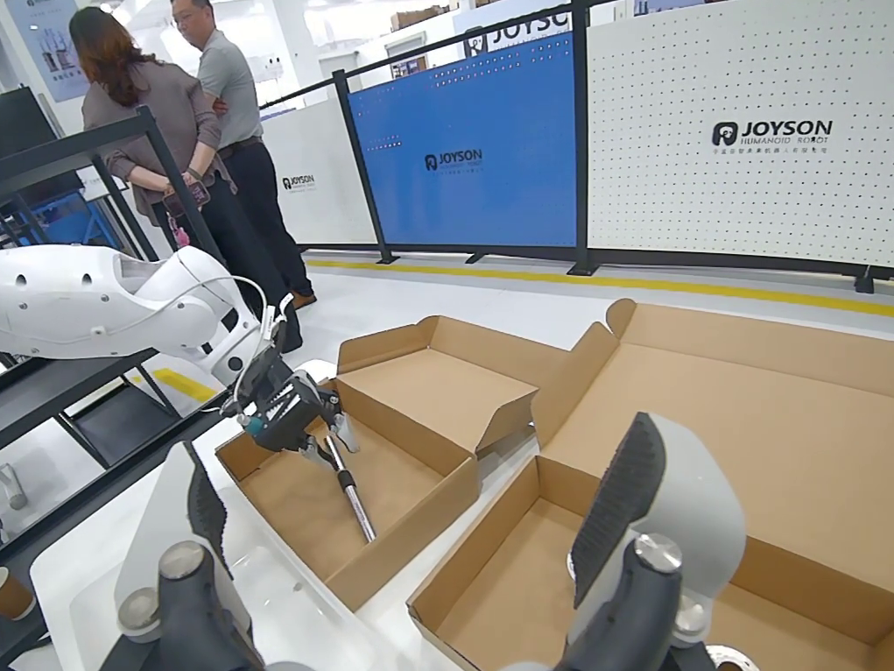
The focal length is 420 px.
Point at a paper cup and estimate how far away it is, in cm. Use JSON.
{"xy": [1, 593], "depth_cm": 66.1}
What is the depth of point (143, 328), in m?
0.414
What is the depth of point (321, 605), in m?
0.435
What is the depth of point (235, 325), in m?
0.468
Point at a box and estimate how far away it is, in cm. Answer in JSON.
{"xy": [432, 391], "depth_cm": 63.7}
